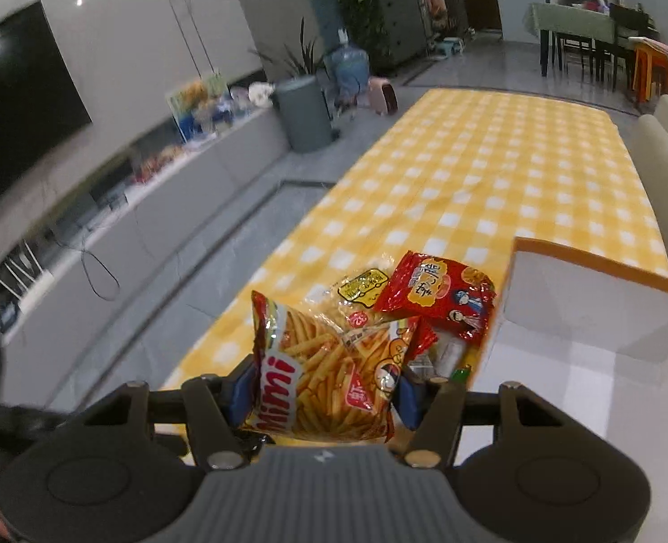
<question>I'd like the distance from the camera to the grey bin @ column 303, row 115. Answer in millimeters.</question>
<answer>Maybe 1621 mm.</answer>
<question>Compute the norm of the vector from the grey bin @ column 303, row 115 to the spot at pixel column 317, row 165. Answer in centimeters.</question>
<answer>Approximately 30.3 cm.</answer>
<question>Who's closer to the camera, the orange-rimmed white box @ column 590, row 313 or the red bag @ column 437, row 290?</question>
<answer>The orange-rimmed white box, by the look of it.</answer>
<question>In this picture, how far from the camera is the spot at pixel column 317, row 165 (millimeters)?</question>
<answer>1615 mm or so.</answer>
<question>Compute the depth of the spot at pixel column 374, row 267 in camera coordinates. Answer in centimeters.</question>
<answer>It's roughly 41.9 cm from the lens.</answer>
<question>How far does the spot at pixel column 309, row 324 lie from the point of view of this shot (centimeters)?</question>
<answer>I'd say 11.9 cm.</answer>
